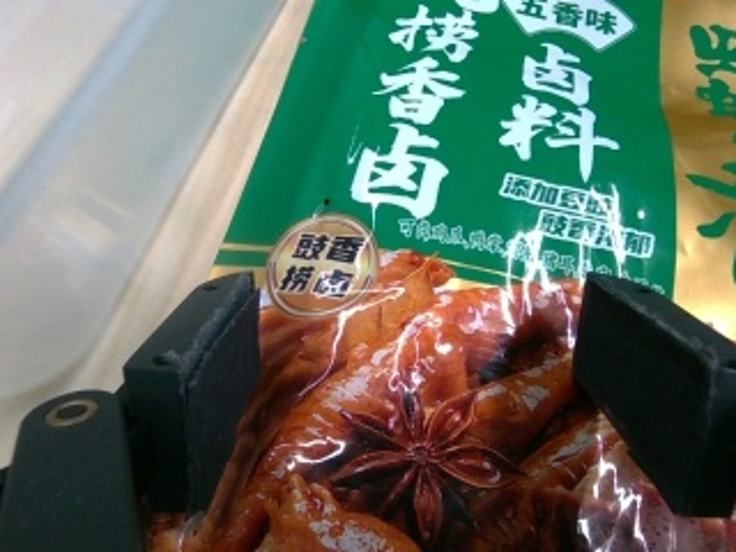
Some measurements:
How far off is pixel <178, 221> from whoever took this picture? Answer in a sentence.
The estimated depth of pixel <178, 221> from the camera is 12.2 centimeters.

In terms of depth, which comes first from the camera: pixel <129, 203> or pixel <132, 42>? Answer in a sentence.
Of pixel <132, 42> and pixel <129, 203>, the one nearer the lens is pixel <129, 203>.

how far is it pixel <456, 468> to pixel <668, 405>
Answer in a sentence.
The 3D distance between pixel <456, 468> and pixel <668, 405> comes to 3.3 centimeters.

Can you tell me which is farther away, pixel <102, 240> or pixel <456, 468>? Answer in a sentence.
Of the pair pixel <102, 240> and pixel <456, 468>, the one farther out is pixel <102, 240>.

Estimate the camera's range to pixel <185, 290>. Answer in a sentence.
The depth of pixel <185, 290> is 11.5 centimeters.

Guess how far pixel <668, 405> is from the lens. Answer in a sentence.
The depth of pixel <668, 405> is 6.9 centimeters.

